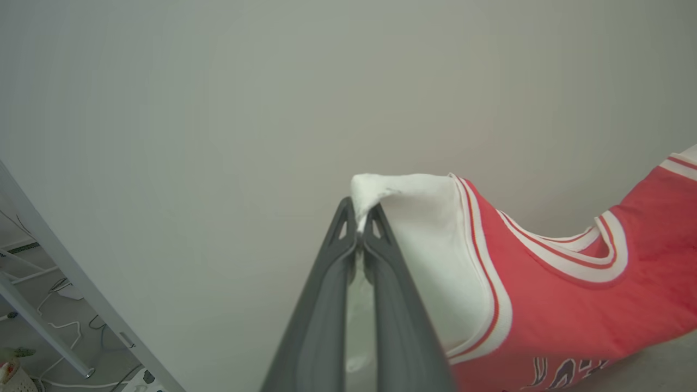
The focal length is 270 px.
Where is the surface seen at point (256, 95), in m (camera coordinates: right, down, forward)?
(-0.106, -0.106, 0.307)

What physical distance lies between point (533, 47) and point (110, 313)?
635 mm

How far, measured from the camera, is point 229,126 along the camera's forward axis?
0.31 m

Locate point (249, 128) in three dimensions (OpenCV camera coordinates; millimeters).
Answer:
(-117, -70, 316)

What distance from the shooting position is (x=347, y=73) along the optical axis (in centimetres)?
31.3

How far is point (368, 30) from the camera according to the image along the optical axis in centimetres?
30.9

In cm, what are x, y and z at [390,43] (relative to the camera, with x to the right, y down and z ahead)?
(5.0, -17.2, 31.5)

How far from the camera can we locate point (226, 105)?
0.997 ft

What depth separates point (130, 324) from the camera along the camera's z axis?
0.32 meters

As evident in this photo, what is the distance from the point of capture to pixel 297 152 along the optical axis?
12.95 inches

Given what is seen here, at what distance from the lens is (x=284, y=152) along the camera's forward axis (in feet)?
1.07

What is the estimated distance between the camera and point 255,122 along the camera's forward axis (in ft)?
1.03

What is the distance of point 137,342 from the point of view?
328 millimetres
